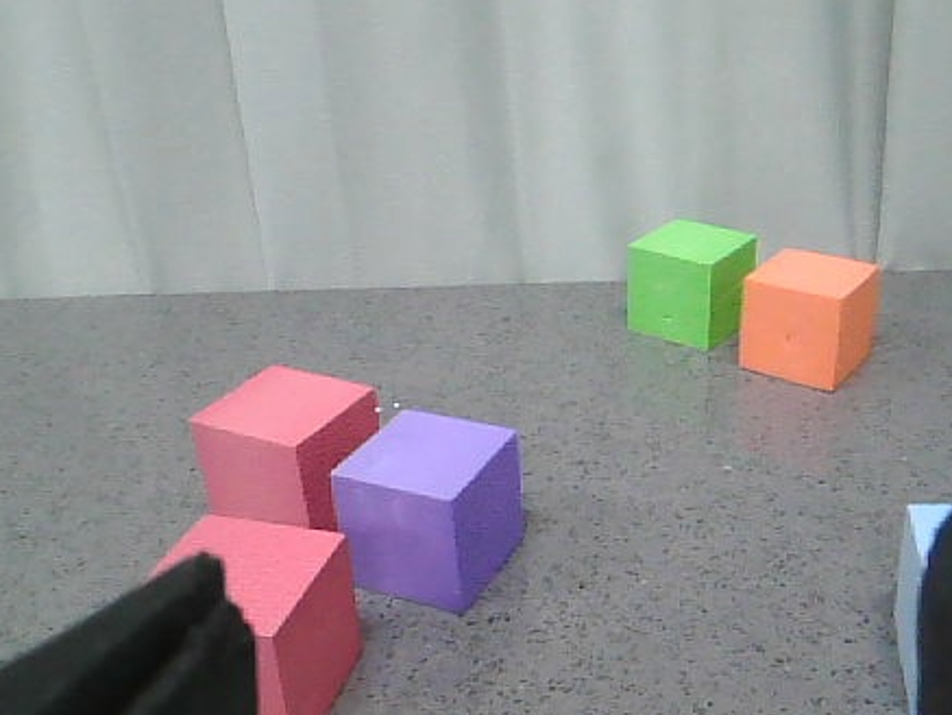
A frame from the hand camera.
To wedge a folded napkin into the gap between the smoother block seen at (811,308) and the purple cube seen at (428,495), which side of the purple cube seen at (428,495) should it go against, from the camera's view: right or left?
right
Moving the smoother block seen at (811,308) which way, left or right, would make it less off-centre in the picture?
left
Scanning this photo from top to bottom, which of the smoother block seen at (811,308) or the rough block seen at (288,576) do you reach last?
the rough block
